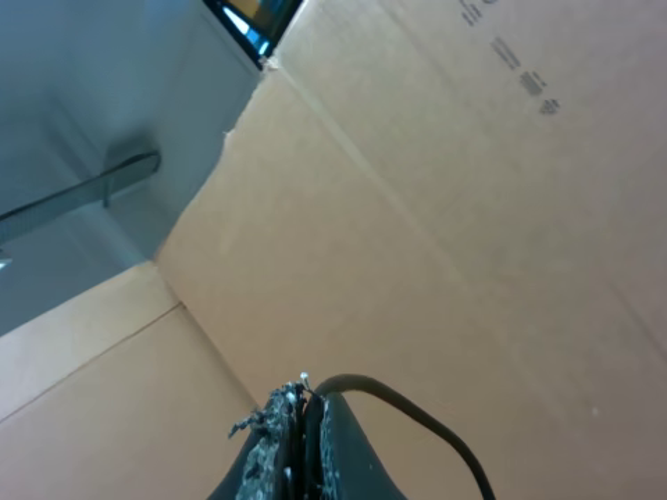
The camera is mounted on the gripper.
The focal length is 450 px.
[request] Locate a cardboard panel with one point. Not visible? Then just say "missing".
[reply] (503, 209)
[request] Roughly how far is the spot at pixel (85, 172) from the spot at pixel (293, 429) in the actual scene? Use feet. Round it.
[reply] About 16 feet.
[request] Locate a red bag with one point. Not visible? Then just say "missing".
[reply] missing
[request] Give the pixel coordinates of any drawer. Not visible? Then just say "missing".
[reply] missing
